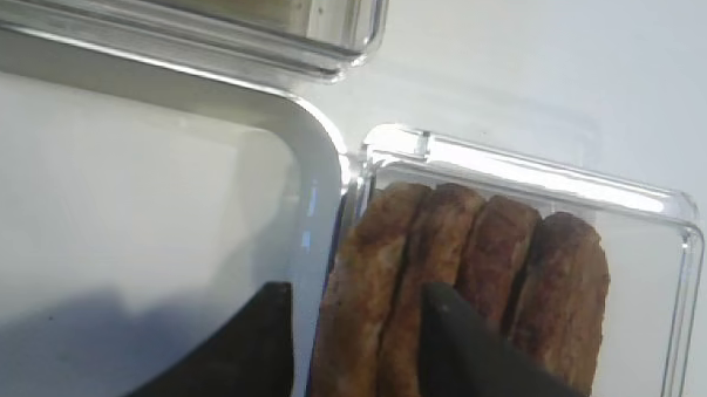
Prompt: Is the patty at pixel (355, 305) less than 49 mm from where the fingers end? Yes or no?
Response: yes

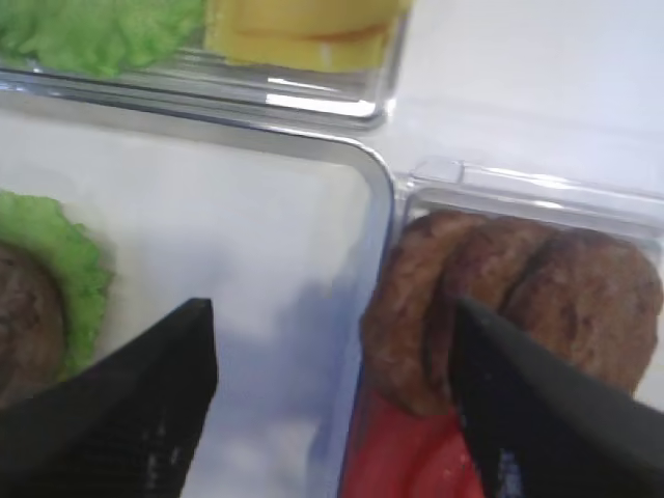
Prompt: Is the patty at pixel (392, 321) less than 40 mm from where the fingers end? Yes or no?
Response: no

